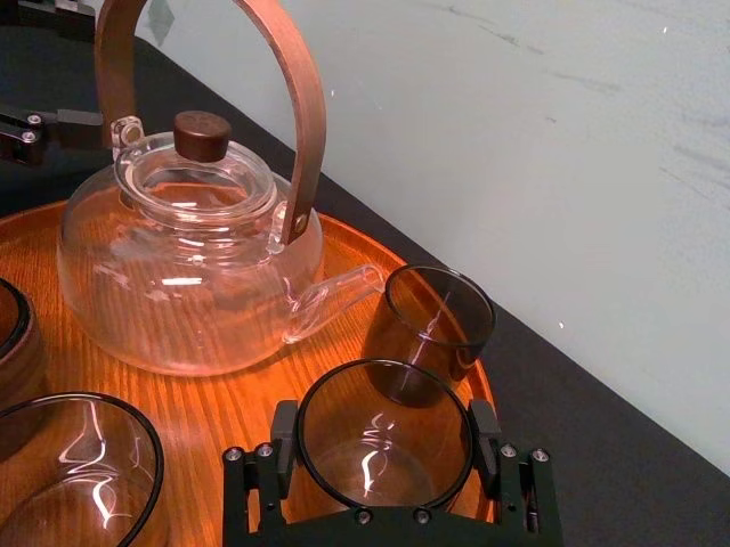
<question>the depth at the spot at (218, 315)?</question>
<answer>roughly 8.7 in</answer>
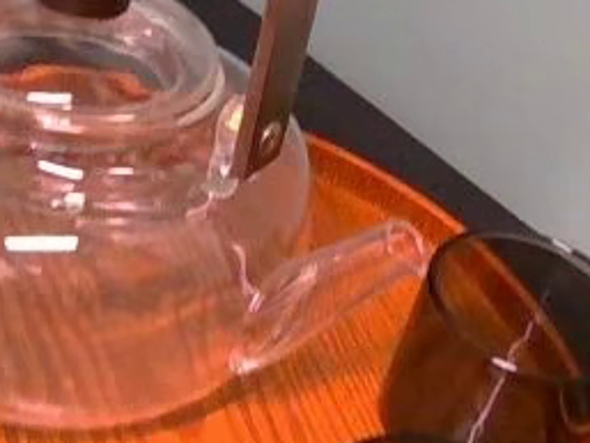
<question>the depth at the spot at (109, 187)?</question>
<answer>roughly 9.2 in</answer>
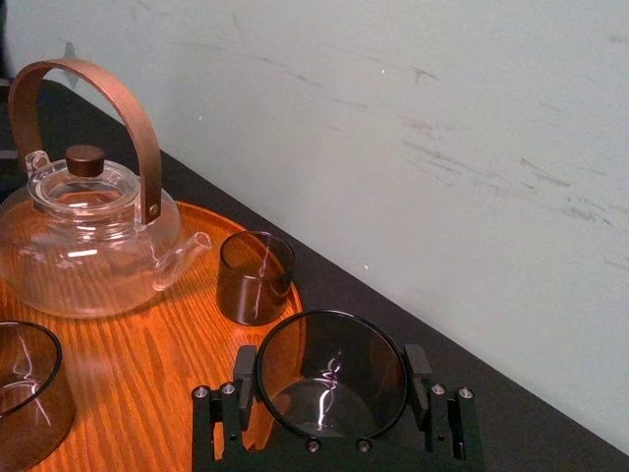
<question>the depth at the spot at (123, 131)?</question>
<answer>roughly 24.6 in</answer>
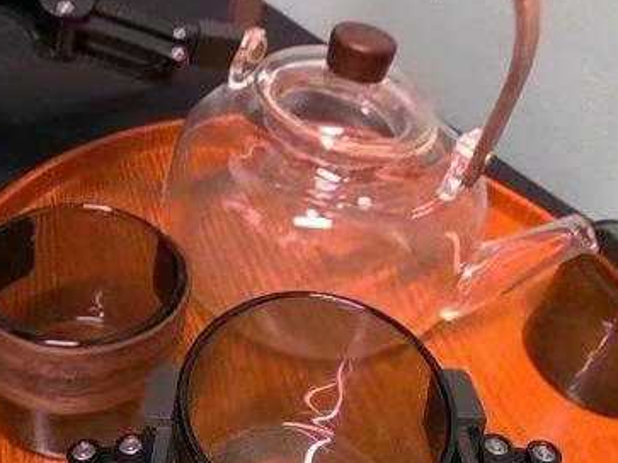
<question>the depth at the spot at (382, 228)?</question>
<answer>roughly 10.1 in</answer>
